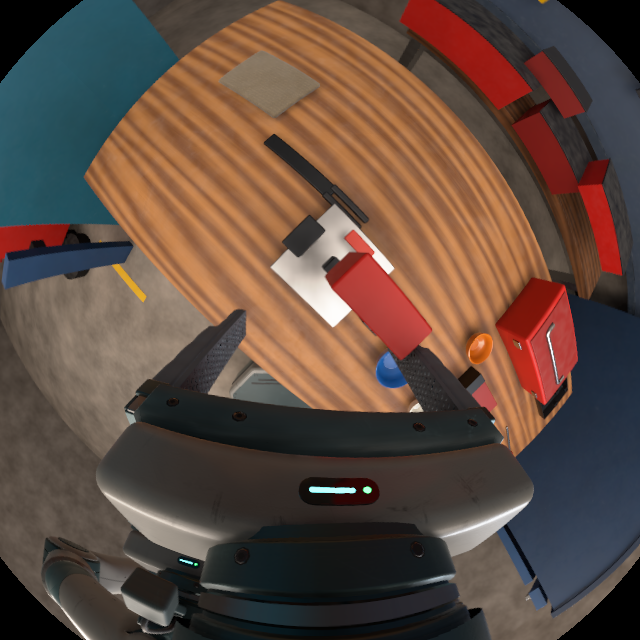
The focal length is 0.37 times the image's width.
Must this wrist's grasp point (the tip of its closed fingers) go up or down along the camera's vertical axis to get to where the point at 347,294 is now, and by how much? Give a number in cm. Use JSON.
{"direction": "up", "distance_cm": 2.4}

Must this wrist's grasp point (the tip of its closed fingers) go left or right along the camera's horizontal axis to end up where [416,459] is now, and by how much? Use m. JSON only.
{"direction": "right", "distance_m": 0.028}

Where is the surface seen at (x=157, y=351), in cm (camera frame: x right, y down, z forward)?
(-117.0, 22.7, 144.5)

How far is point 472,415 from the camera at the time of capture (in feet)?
0.25

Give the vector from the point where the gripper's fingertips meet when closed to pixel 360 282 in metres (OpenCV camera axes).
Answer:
(0.024, -0.030, -0.074)

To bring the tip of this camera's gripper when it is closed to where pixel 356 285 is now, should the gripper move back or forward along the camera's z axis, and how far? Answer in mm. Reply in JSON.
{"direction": "back", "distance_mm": 74}

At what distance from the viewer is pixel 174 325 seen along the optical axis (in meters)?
1.40

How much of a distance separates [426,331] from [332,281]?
0.224 ft

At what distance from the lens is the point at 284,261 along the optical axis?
1.498 ft

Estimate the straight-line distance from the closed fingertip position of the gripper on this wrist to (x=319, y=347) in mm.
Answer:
361

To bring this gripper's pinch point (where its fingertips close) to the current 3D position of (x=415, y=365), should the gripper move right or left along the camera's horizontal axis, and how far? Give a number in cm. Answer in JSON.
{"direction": "right", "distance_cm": 6.5}

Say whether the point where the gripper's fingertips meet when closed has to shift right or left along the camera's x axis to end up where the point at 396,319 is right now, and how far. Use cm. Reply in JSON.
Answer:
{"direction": "right", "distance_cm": 4.7}

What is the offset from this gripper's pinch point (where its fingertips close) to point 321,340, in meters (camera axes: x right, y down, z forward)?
(0.004, 0.039, 0.352)

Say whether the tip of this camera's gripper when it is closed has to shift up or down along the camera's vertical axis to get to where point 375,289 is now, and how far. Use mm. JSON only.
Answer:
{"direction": "up", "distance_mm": 27}

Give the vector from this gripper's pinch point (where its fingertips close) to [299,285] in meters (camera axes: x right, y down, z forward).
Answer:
(-0.040, -0.078, 0.264)

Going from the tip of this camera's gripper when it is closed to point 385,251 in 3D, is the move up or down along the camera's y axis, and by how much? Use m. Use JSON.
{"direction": "up", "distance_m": 0.162}

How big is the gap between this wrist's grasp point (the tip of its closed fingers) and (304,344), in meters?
0.36

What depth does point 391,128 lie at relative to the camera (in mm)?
421

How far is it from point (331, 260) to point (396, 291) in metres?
0.21

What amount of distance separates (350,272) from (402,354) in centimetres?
6.3
